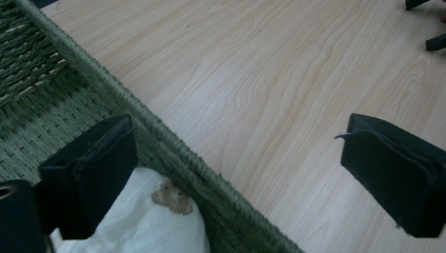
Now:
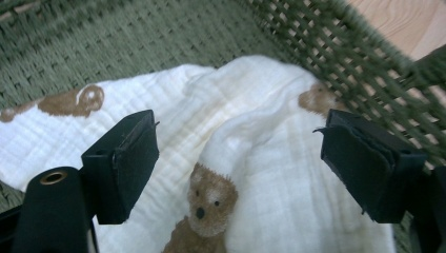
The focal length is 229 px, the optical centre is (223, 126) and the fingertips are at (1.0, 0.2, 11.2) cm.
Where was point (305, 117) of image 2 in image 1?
[158, 210]
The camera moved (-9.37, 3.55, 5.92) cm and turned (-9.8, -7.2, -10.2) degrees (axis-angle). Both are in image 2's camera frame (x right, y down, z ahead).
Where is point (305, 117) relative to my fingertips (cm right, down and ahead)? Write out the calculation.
In image 1: (158, 210)
Lens distortion: small
Without the rotation = (158, 210) rotated by (9.8, 7.2, 10.2) degrees = (181, 157)
Disparity in x = 181 - 305 = -124 px
Pixels from centre = 181 - 223 = -42 px
Depth = (focal length * move right - pixels from centre * move ahead) / disparity = (229 * (-9.37) - (-42) * 5.92) / (-124) = (-2145.73 - (-248.64)) / (-124) = -1897.09 / (-124) = 15.3 cm
Right of the camera = (x - centre x) * depth / focal length = (305 - 223) * 15.3 / 229 = 5.5 cm
Down from the camera = (y - centre y) * depth / focal length = (117 - 126) * 15.3 / 229 = -0.6 cm
From the fingertips = (right, down, depth) - fingertips = (5.5, -0.6, 15.3) - (1.0, 0.2, 11.2) = (4.5, -0.8, 4.1) cm
Between the fingers? no
